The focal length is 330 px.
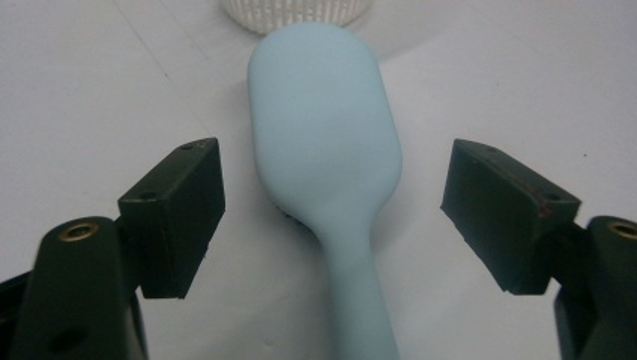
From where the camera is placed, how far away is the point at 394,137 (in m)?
0.16

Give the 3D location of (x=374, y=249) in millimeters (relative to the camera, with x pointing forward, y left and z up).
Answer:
(168, -29, -36)

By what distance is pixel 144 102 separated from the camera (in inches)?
8.11

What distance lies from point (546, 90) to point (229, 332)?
25.6cm

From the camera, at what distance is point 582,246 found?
2.77 inches

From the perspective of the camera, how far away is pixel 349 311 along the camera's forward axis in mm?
128

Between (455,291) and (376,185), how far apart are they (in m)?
0.07

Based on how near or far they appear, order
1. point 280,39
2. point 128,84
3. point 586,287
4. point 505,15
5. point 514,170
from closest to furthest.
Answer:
point 586,287 → point 514,170 → point 280,39 → point 128,84 → point 505,15

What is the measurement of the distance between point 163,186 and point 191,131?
13.1 cm

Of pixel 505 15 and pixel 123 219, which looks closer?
pixel 123 219

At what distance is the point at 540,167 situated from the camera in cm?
19.8

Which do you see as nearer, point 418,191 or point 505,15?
point 418,191

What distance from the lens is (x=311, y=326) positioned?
5.84 inches

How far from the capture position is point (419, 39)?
0.25 metres

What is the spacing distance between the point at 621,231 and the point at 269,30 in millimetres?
225

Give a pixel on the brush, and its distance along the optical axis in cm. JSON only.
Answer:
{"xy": [331, 164], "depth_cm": 14.8}

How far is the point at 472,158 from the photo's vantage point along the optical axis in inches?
3.73

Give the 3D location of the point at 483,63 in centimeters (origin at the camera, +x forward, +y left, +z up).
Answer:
(24.0, -12.1, 8.6)
